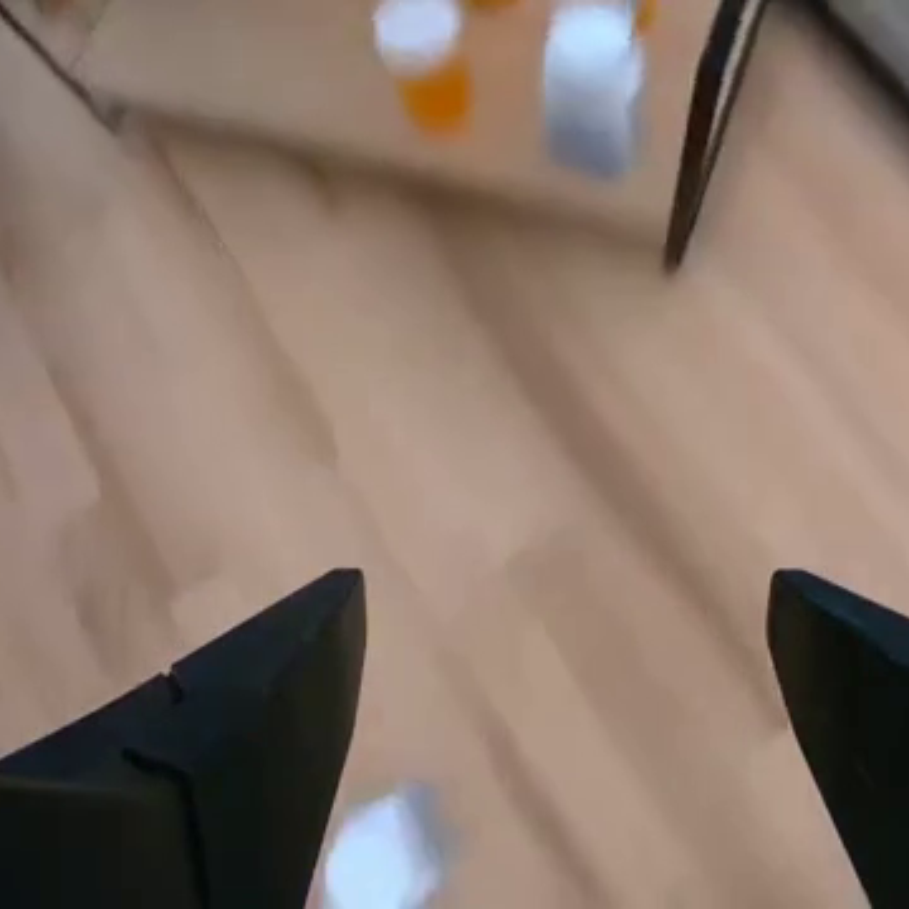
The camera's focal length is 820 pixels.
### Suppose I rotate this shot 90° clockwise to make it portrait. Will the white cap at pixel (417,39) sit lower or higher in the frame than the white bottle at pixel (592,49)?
higher

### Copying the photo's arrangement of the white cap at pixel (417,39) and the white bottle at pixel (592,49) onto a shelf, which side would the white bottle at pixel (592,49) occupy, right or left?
right

